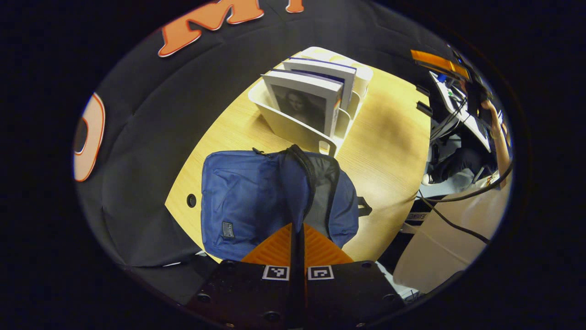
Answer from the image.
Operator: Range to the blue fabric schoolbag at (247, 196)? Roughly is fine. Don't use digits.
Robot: Thirty-three centimetres.
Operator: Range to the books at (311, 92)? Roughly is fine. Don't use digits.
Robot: Twenty-three centimetres.
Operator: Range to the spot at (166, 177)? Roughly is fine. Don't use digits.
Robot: Forty-one centimetres.
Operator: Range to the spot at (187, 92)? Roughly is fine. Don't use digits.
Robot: Thirty centimetres.
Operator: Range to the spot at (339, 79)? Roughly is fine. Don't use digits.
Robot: Twenty-four centimetres.
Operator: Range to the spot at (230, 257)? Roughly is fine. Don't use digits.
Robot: Twenty-seven centimetres.
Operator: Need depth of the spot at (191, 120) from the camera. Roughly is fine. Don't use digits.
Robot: Forty centimetres.
